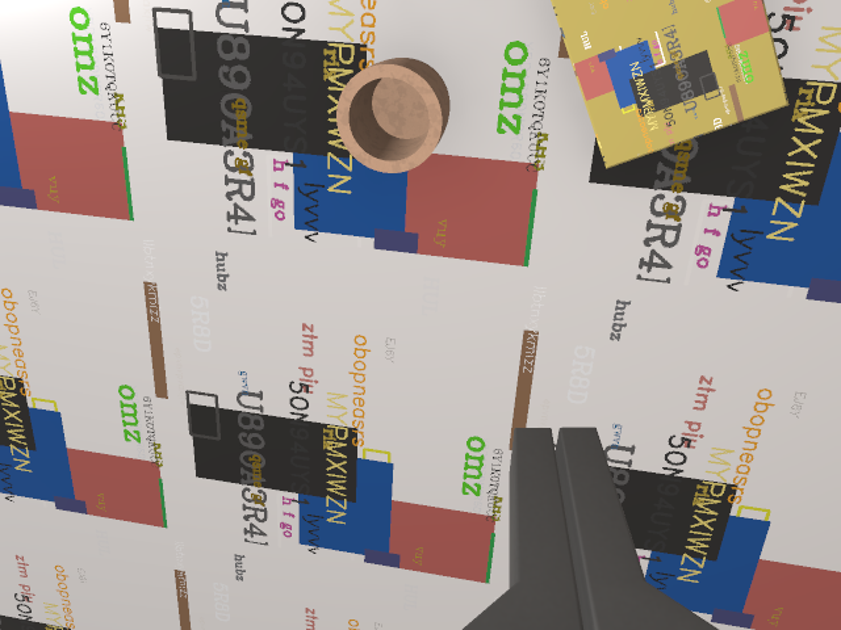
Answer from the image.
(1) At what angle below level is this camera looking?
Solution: approximately 63 degrees
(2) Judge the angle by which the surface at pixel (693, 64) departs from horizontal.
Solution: approximately 0 degrees
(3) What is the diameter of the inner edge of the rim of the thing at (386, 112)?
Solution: approximately 1.2 inches
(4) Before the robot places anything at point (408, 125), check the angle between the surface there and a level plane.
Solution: approximately 0 degrees
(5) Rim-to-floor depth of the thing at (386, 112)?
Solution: approximately 1.2 inches
